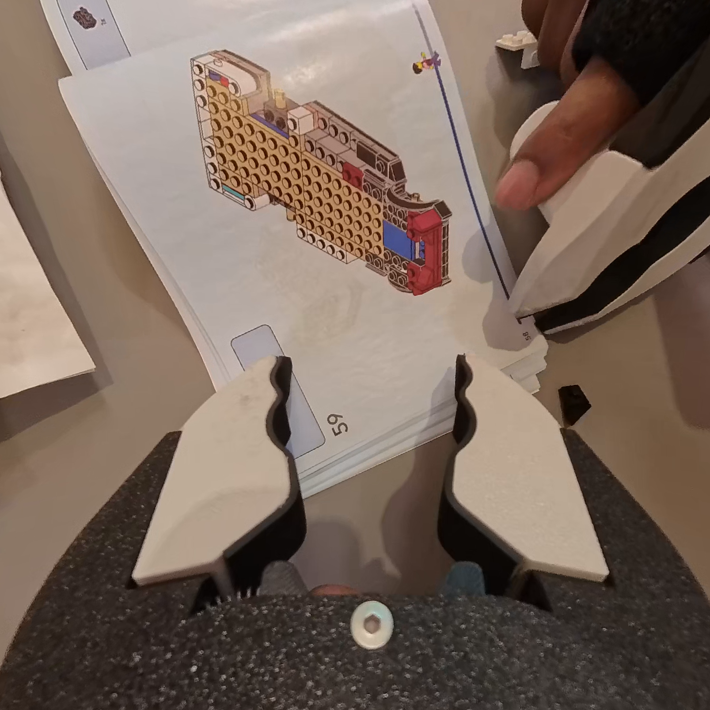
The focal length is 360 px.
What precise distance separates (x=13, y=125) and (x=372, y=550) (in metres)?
0.226

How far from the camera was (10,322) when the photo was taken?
123 millimetres

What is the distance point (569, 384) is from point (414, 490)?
3.30 inches

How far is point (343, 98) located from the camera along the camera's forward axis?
13.7 centimetres

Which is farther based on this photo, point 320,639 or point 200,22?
point 200,22

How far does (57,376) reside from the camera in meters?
0.127

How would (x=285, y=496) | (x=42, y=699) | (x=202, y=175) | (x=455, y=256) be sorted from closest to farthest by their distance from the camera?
1. (x=42, y=699)
2. (x=285, y=496)
3. (x=202, y=175)
4. (x=455, y=256)

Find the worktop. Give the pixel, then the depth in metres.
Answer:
(685,532), 0.141 metres

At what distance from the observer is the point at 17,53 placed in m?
0.169

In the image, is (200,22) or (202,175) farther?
(200,22)

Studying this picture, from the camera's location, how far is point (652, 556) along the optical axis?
2.21 inches

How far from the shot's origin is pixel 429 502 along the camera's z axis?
14.0cm

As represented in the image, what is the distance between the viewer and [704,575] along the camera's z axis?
0.452 feet

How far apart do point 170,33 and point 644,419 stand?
254mm

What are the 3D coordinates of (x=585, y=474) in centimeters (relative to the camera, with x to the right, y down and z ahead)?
(5.0, 2.6, 7.2)

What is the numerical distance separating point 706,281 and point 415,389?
0.154m

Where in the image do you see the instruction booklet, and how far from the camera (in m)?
(271, 215), 0.140 m

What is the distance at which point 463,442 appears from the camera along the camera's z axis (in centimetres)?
9.6

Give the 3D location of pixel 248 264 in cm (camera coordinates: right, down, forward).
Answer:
(-4.0, -3.3, 14.2)
